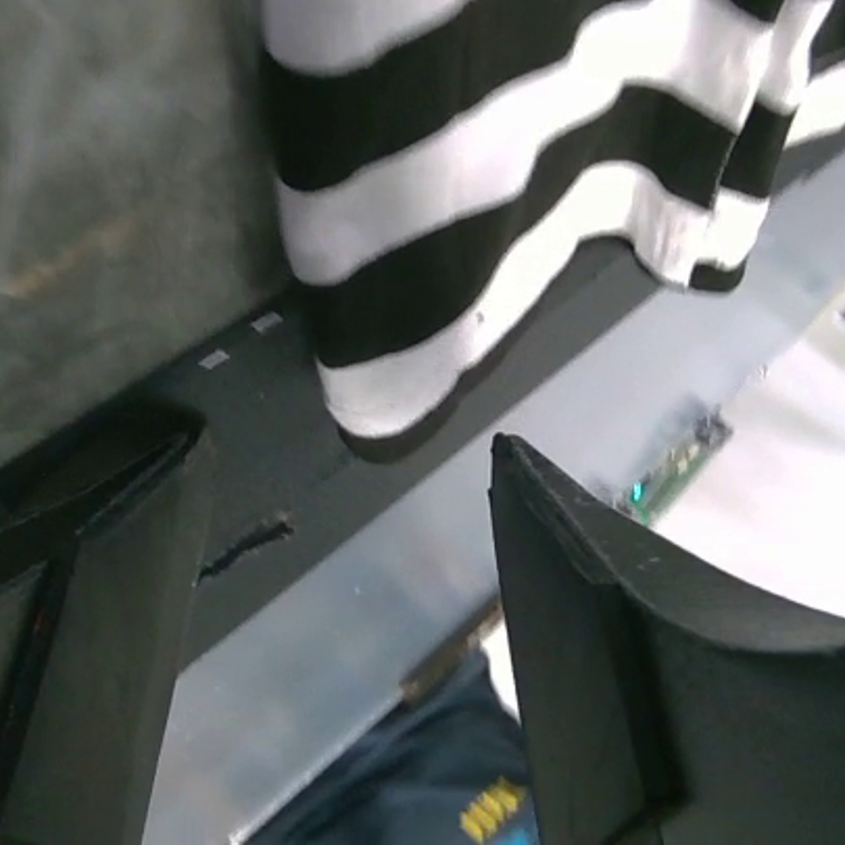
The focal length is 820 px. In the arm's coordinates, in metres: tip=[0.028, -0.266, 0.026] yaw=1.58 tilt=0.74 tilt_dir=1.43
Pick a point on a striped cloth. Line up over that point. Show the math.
Striped cloth: at (541, 46)
Spot straight below the gripper: (342, 442)
Offset right in the picture: about 0.044 m
Offset up in the picture: about 0.061 m
Picture right, in the arm's axes = (cos(yaw), sin(yaw)) = (cos(1.58), sin(1.58)) = (-0.009, 1.000)
Picture up, in the arm's axes = (-sin(yaw), cos(yaw)) = (-1.000, -0.009)
Move = offset right * picture right + offset up * picture up = 0.044 * (-0.009, 1.000) + 0.061 * (-1.000, -0.009) = (-0.061, 0.043) m
New position = tip + move = (0.028, -0.266) + (-0.061, 0.043) = (-0.033, -0.223) m
Distance to move = sqrt((-0.061)^2 + 0.043^2) = 0.075 m
Lined up to begin with (within 0.02 m)? 0.075 >= 0.02, so no
